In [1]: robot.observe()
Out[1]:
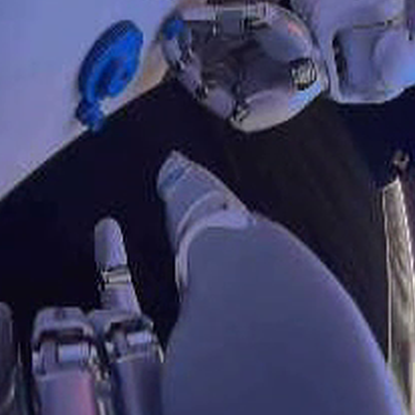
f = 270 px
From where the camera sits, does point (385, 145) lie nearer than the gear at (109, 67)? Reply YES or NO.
NO
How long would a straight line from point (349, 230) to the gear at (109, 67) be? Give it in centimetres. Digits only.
172
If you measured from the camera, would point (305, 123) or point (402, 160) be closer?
point (305, 123)
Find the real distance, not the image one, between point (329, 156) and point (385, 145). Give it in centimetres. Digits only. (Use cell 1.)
99
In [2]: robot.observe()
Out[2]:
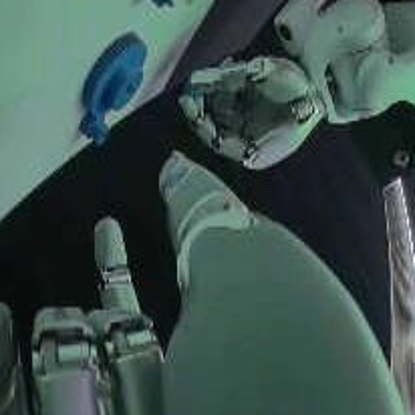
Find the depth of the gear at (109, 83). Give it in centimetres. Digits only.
20
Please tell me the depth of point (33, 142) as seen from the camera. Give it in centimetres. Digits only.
17
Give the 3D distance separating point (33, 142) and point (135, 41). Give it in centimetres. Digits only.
10
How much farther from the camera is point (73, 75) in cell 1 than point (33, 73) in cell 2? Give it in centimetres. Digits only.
6
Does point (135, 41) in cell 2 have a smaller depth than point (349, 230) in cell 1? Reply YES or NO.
YES
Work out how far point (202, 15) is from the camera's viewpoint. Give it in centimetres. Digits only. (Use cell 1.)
25
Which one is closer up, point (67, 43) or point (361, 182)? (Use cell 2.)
point (67, 43)
